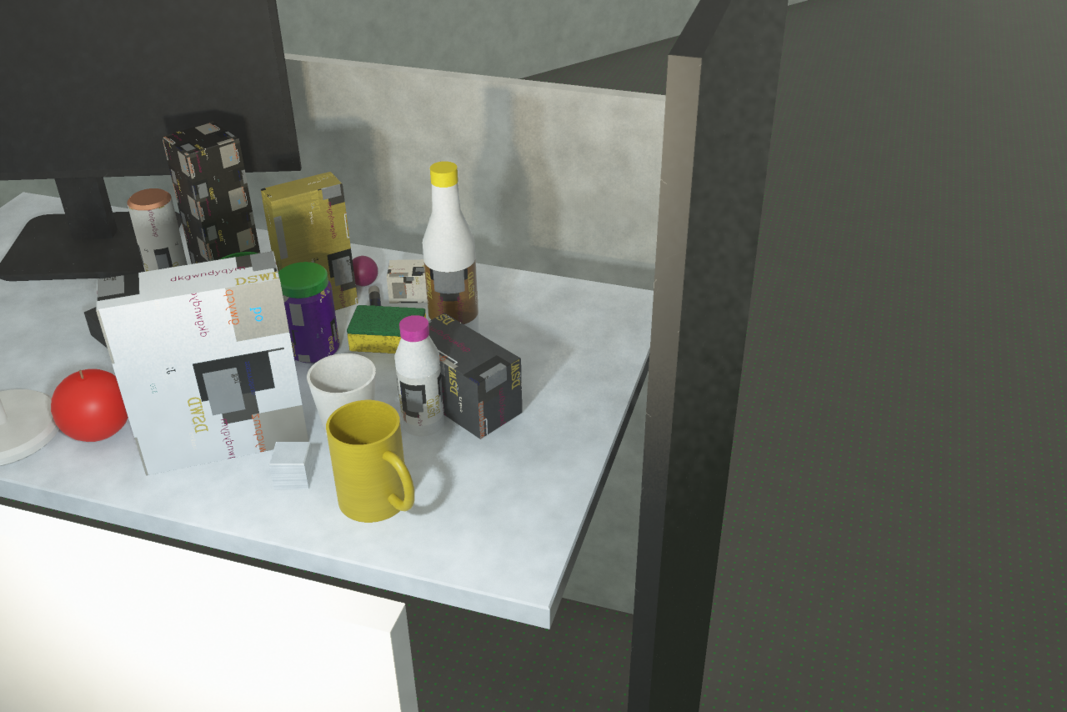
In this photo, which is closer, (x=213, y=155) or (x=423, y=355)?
(x=423, y=355)

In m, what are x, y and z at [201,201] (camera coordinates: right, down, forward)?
(-0.401, -0.187, 1.314)

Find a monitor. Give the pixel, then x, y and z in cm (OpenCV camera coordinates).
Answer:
(119, 106), at (-53.1, -32.0, 139.4)

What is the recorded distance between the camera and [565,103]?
1501mm

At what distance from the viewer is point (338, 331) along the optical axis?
4.414 feet

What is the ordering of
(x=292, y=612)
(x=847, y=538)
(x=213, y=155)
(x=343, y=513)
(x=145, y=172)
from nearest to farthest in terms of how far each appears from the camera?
(x=292, y=612), (x=343, y=513), (x=213, y=155), (x=145, y=172), (x=847, y=538)

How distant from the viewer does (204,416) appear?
1116mm

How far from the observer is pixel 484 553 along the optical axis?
3.420ft

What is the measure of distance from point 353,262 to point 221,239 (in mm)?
166

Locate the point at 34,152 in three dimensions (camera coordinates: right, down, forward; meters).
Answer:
(-0.654, -0.266, 1.427)

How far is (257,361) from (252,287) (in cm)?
8.7

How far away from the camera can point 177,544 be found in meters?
2.228

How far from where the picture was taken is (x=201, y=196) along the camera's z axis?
131.1 cm

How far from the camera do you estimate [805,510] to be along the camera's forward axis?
7.488ft

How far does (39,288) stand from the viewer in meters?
1.435

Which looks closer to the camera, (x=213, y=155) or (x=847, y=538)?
(x=213, y=155)

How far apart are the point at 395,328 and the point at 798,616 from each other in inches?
44.90

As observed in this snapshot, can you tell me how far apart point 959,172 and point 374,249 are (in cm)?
260.8

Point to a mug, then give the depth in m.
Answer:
[369, 464], 1.033 m
